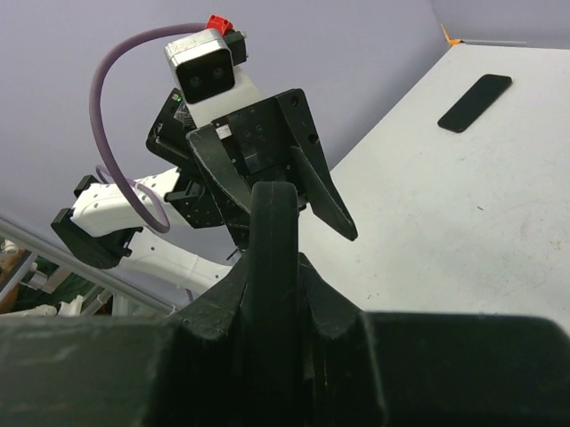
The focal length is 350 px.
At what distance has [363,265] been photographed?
668mm

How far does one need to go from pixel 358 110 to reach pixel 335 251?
399 mm

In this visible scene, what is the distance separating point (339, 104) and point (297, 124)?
67.1 centimetres

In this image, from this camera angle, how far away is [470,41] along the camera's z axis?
85.3cm

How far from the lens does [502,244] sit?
52.0cm

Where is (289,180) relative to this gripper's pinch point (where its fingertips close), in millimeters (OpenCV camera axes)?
(8, -45, 138)

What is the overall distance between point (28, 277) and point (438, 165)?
1.056 m

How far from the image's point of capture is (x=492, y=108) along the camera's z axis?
0.683 metres

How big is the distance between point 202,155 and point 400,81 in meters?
0.820

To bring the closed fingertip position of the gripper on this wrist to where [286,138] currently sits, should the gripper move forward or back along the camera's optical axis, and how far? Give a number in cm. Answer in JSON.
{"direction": "forward", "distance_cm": 12.5}

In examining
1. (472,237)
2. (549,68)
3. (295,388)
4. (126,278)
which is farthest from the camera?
(126,278)

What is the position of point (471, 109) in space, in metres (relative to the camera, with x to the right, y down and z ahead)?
(0.385, -0.209, 0.709)

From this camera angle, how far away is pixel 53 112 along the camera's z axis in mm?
669

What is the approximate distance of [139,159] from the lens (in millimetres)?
763

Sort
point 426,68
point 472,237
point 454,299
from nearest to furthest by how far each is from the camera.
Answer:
point 454,299 → point 472,237 → point 426,68

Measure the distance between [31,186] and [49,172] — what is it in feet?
0.153

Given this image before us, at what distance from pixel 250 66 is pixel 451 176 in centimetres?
47.7

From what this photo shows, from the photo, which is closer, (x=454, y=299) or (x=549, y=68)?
(x=454, y=299)

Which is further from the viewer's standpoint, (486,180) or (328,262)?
(328,262)

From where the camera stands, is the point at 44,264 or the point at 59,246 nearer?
the point at 59,246

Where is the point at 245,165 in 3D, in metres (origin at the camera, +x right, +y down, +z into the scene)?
(-0.030, -0.036, 0.276)

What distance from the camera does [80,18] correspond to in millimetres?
623

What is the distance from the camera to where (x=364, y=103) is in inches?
35.86

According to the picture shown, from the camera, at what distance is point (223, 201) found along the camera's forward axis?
0.272m

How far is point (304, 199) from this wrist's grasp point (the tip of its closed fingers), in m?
0.152

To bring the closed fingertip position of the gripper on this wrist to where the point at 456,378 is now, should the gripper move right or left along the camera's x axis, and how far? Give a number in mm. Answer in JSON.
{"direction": "right", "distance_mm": 18}

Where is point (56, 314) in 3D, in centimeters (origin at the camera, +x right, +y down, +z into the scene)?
(-89.7, 40.5, 137.3)
